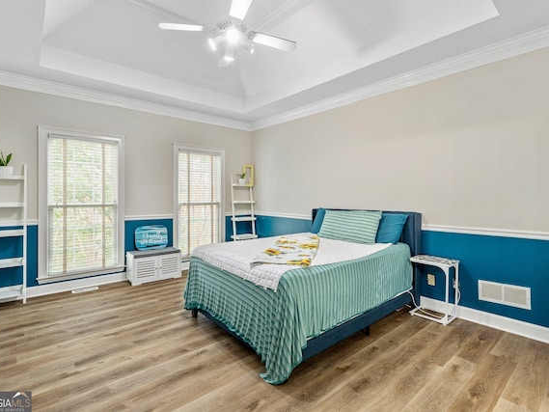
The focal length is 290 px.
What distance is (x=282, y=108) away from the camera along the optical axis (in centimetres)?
477

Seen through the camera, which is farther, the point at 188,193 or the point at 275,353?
the point at 188,193

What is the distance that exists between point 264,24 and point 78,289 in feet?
13.6

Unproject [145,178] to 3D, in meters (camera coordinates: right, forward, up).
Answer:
(-2.01, 4.53, 0.42)

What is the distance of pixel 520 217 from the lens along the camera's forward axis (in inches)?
105

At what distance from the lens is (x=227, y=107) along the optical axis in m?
4.83

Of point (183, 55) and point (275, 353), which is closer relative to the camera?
point (275, 353)

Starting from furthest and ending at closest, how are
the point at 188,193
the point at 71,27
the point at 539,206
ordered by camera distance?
the point at 188,193 > the point at 71,27 > the point at 539,206

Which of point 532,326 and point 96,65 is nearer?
point 532,326

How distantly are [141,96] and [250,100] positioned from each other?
5.45ft

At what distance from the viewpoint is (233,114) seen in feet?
16.7

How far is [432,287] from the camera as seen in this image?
3.25 meters

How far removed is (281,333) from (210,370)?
2.20 ft

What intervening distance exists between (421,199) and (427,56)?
152 cm

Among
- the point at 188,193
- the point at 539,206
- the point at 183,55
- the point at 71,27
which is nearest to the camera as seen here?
the point at 539,206

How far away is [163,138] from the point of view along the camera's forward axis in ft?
15.4

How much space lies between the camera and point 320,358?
2319 millimetres

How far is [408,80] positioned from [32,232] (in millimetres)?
4974

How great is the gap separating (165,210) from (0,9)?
2.94m

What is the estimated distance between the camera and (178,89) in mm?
4288

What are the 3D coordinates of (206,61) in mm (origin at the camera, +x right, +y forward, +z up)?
(-942, 4058, 2022)

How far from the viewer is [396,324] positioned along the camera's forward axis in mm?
2934

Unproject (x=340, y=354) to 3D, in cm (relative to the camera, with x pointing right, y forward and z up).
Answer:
(54, 237, -122)
